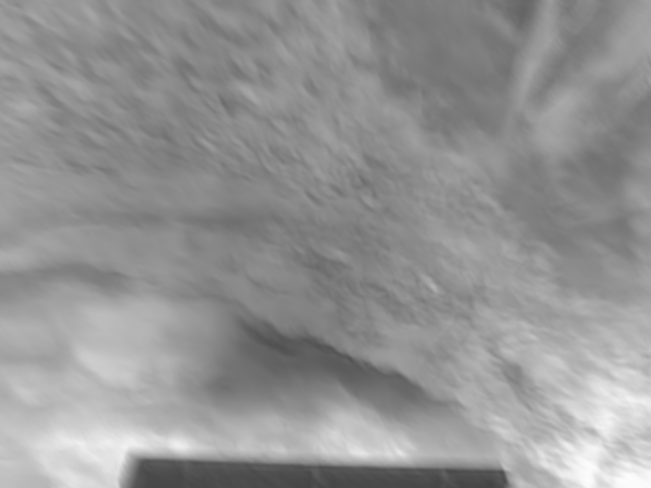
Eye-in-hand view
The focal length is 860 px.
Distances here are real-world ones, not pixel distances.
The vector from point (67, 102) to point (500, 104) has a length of 6 cm.
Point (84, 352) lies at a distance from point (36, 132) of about 3 cm.
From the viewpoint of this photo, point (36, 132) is 12 cm away.
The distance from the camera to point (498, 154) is 12 cm.
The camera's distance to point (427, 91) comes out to 12 cm.
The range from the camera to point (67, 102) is 12 cm.
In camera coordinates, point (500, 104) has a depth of 12 cm.
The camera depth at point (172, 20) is 11 cm.
